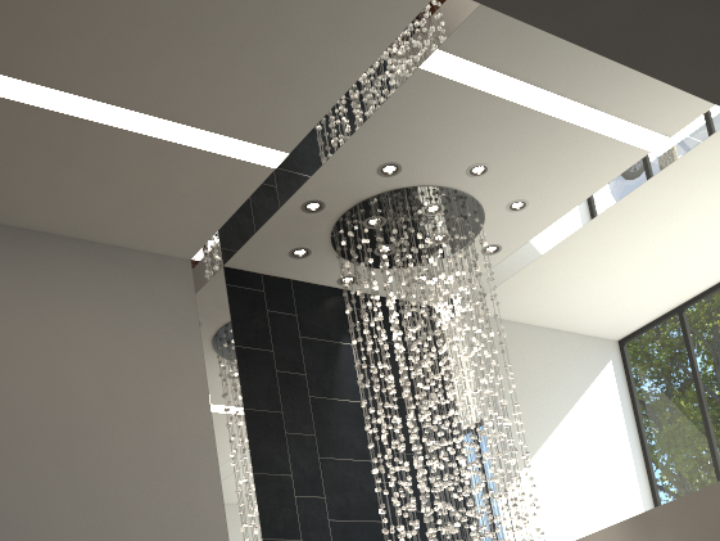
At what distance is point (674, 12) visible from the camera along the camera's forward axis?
255cm

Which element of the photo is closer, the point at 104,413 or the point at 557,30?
the point at 557,30

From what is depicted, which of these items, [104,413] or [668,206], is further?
[668,206]

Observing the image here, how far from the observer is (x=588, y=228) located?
398 inches

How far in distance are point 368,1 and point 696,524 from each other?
4.47 metres

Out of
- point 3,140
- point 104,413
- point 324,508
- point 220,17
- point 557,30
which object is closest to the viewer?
point 557,30

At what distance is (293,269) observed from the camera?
1003 centimetres

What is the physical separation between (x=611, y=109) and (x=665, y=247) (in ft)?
8.17

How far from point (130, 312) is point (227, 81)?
2.22 m

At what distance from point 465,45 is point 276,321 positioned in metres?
3.15

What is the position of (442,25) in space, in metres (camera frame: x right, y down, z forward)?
(0.53, -1.48, 7.54)

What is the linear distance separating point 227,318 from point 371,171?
1785 mm

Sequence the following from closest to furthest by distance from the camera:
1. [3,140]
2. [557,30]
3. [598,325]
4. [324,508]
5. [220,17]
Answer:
1. [557,30]
2. [220,17]
3. [3,140]
4. [324,508]
5. [598,325]

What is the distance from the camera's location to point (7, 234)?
346 inches

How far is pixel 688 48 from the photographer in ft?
8.73

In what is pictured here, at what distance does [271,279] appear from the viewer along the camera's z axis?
33.0 ft

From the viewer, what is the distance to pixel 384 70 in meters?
7.85

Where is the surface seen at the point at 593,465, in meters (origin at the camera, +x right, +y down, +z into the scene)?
(2.43, 1.97, 11.36)

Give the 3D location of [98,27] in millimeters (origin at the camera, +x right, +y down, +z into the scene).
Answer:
(-1496, -1333, 7175)

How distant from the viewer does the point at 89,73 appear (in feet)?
24.6

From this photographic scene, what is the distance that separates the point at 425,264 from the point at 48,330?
289cm

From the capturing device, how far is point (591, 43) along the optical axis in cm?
260

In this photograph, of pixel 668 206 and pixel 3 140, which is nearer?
pixel 3 140
